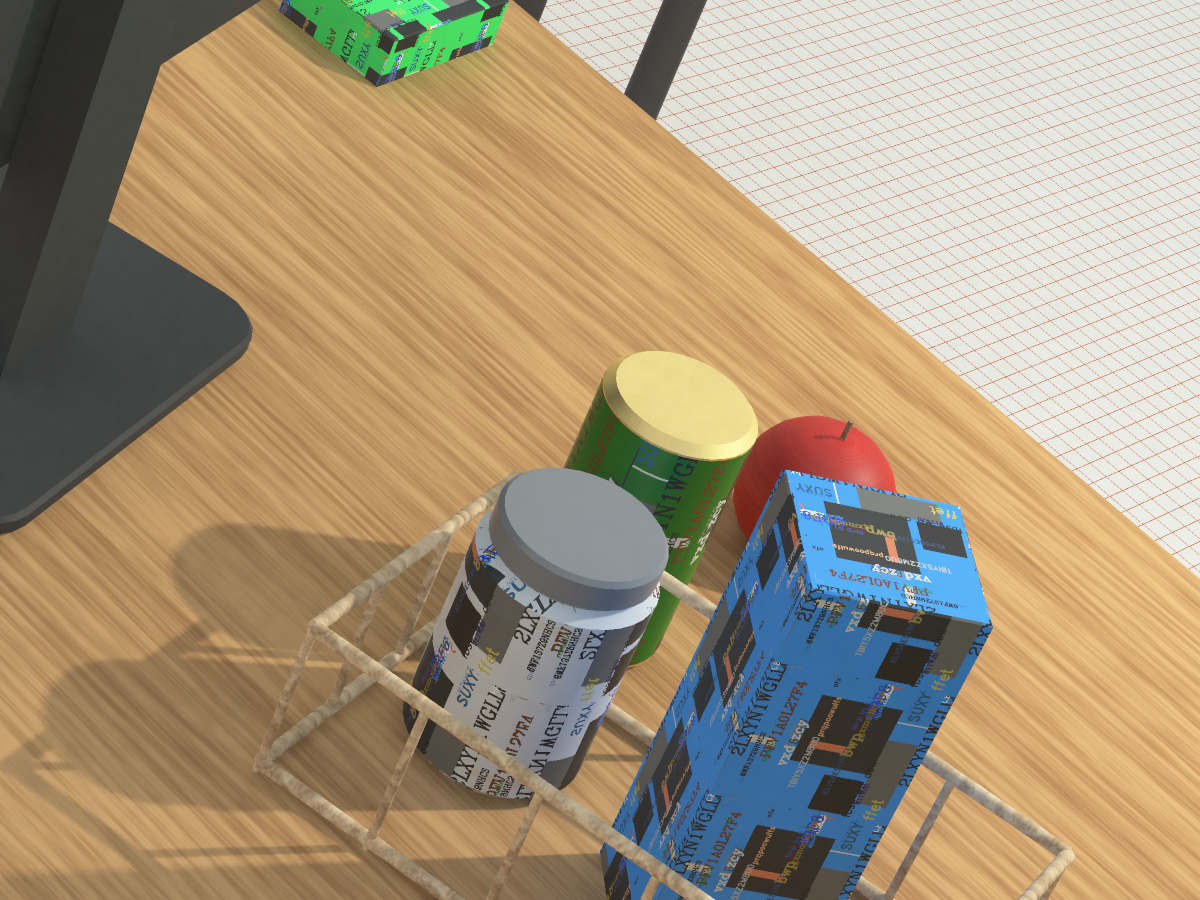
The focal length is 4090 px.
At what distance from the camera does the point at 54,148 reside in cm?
160.7

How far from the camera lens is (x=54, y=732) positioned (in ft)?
5.03

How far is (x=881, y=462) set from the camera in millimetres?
1754

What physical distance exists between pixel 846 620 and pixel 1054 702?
354 mm

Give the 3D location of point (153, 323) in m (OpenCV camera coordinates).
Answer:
(-0.190, -0.054, 1.738)

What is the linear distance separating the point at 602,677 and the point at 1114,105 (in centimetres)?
206.4

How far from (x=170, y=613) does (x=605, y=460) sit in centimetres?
18.2

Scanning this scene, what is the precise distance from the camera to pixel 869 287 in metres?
3.17

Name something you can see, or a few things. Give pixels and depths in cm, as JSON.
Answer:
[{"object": "jar", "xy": [540, 627], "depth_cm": 153.4}]

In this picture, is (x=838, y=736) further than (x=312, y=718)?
No

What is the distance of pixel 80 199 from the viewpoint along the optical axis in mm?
1638

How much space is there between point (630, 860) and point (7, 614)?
0.26m

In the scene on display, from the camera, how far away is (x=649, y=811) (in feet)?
5.05

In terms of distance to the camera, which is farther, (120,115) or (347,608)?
(120,115)

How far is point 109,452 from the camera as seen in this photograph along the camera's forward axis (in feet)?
5.46

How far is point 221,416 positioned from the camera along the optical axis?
5.647 ft

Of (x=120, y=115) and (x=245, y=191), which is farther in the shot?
(x=245, y=191)

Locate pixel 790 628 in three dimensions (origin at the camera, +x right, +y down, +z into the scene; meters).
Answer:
(0.067, 0.063, 1.434)
